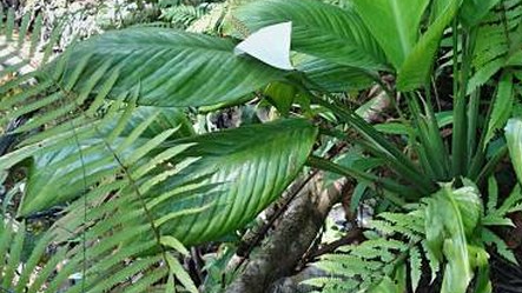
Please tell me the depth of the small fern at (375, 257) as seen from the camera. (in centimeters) Around 244.9 centimeters
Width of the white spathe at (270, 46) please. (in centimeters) Around 8.7 centimeters
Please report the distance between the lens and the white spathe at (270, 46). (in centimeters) Around 232.2 centimeters
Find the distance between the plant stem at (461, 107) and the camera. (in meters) Around 2.606 meters
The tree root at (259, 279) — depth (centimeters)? Around 274.1 centimeters
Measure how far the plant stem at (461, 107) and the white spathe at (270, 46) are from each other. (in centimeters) Around 53.3 centimeters
